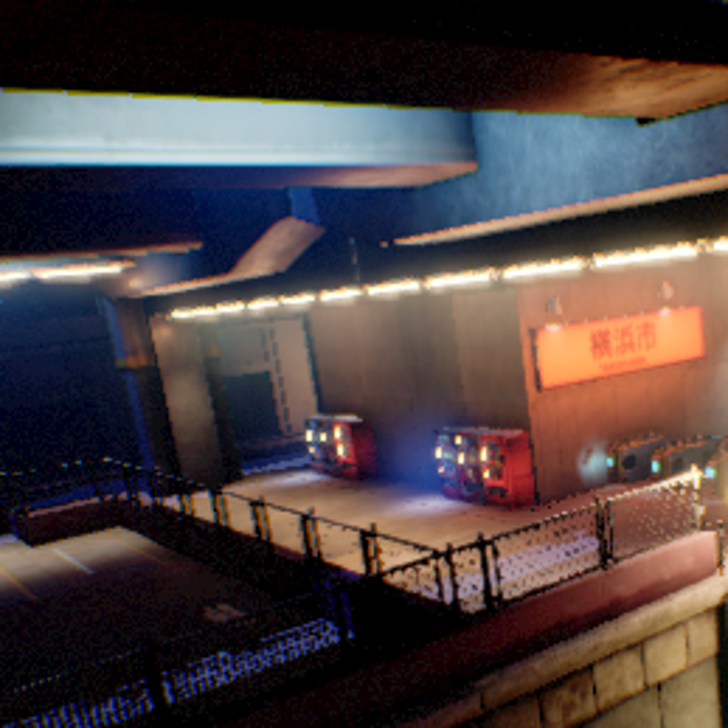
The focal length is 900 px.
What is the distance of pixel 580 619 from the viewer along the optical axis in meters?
14.3

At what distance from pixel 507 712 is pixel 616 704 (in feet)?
8.26

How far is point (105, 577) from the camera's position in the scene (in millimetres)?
23499

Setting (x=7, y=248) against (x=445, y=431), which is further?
(x=445, y=431)

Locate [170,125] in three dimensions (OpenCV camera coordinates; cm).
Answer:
(-208, -267, 1173)

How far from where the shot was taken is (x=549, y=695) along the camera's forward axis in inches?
541

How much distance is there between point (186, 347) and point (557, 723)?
22.6 meters

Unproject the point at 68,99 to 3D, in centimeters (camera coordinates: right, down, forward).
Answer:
(-302, -274, 1123)

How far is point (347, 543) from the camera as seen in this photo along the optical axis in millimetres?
23091

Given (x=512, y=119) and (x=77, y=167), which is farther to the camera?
(x=512, y=119)

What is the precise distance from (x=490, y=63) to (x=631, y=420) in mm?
19694

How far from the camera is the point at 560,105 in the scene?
9716 millimetres

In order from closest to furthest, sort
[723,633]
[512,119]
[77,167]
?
[77,167] → [512,119] → [723,633]

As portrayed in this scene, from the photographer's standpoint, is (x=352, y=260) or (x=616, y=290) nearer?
(x=352, y=260)

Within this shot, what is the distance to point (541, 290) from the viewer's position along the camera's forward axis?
2416 cm

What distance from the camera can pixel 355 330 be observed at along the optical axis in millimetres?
31596

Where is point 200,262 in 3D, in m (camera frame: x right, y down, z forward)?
(-3.71, -2.30, 24.07)

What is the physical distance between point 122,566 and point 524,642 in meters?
13.7

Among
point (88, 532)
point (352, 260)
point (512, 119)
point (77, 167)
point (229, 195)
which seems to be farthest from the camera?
point (88, 532)

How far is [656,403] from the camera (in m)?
26.3

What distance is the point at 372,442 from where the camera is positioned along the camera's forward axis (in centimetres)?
3165

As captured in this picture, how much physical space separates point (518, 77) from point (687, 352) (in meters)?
20.4

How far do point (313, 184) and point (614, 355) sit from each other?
13.6 metres
